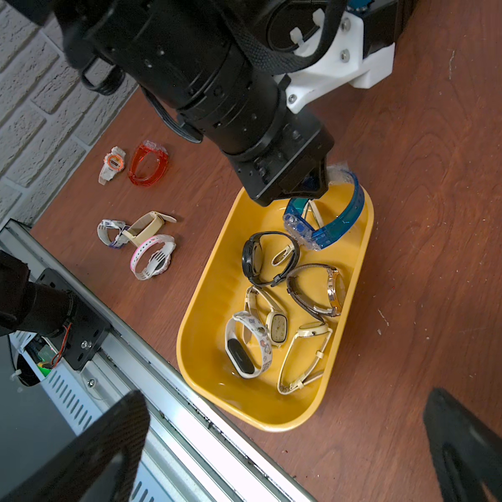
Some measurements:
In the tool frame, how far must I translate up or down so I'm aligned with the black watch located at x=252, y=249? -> Down by 64 mm
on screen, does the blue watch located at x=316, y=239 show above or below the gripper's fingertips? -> Above
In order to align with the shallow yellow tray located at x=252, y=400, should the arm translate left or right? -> Left
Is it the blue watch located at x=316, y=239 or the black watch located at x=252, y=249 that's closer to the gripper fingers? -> The blue watch
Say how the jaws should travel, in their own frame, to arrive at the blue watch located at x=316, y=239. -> Right by 24 mm; down by 22 mm; forward by 172 mm
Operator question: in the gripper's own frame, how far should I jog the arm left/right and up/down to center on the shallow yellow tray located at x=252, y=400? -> Left by 37 mm; down by 166 mm
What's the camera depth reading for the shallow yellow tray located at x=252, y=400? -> Roughly 283 mm
